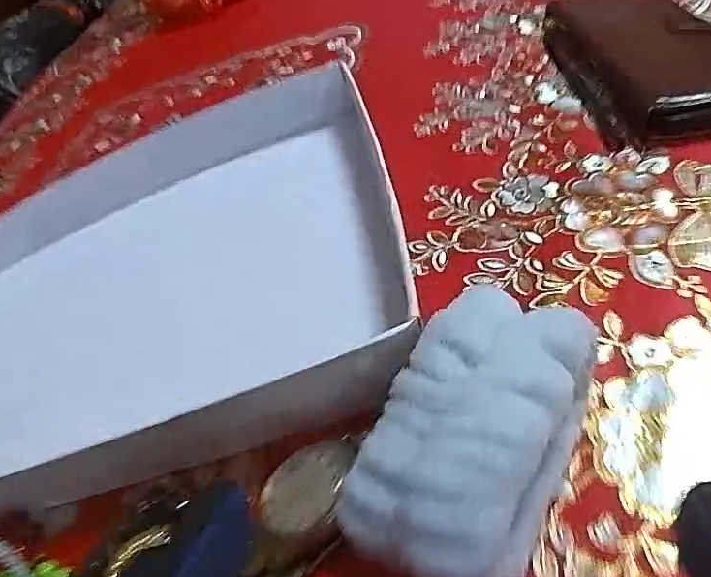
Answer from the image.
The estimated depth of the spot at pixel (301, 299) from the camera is 0.24 meters.
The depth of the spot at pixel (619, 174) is 0.24 meters.
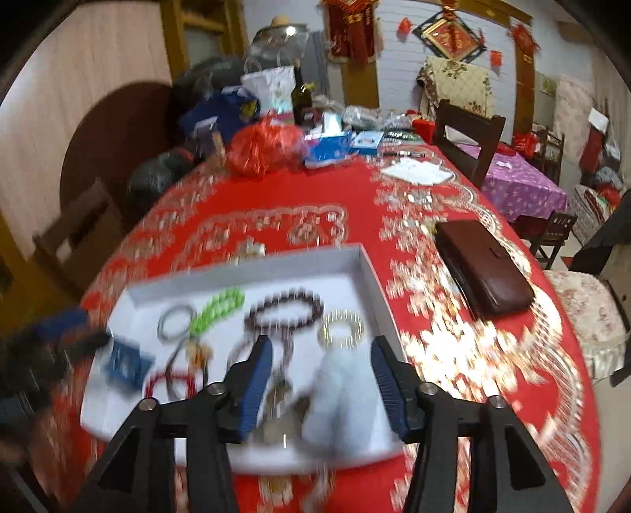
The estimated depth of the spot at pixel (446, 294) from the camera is 0.25 meters.
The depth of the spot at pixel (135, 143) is 0.80 meters.
